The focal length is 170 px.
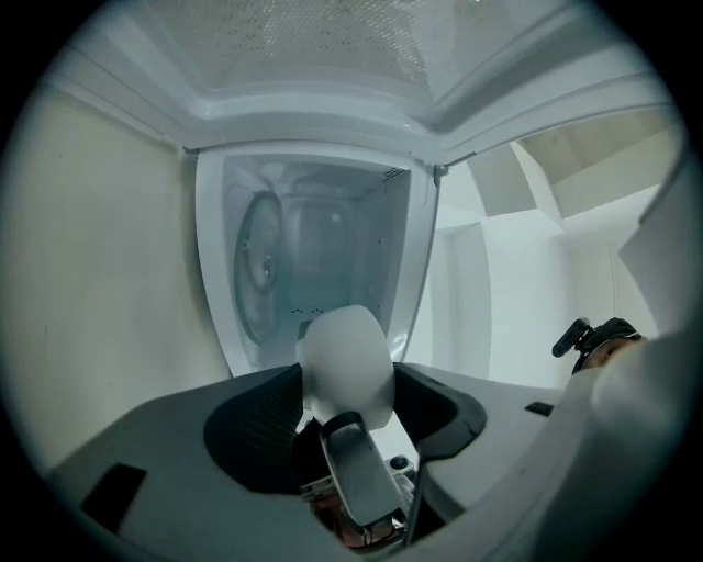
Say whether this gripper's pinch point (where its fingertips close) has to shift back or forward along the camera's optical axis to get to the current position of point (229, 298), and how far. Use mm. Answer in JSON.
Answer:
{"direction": "forward", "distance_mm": 35}

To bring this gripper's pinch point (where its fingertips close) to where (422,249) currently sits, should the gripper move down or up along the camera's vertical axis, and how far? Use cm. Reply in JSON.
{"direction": "up", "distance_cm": 8.6}

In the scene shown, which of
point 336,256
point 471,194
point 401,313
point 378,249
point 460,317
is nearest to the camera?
point 401,313

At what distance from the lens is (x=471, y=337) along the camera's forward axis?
550mm

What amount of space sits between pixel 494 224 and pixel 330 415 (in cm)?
78.3

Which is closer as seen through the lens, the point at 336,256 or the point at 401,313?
the point at 401,313

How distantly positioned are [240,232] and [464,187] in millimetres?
660

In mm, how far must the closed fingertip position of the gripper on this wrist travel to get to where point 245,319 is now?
143

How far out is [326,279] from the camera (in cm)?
43.6

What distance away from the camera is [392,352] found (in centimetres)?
20.8

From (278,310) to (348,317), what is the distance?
0.296 metres

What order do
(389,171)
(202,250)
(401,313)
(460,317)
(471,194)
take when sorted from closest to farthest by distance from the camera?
1. (202,250)
2. (389,171)
3. (401,313)
4. (471,194)
5. (460,317)

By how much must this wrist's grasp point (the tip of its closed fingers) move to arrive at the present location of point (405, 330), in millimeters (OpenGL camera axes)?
(61, -10, -87)

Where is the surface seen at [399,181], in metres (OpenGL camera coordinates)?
(0.052, 0.106, -0.157)

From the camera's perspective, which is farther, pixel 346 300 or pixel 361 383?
pixel 346 300

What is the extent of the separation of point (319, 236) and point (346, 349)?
351mm

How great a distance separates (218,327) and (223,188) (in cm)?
14.5

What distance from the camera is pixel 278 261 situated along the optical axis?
32.7 centimetres

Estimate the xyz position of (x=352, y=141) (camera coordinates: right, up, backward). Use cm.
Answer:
(0.1, 10.8, -10.5)

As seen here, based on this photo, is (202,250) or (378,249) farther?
(378,249)

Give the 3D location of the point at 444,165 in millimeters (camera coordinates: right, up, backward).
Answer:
(88, 109, -125)

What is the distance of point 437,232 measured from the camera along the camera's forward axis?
62.4 cm

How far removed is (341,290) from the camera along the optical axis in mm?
444

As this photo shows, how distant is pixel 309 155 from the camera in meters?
0.119

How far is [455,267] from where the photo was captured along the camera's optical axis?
64.0 cm

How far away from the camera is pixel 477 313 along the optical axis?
53.4cm

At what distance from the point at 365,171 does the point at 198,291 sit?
0.744 ft
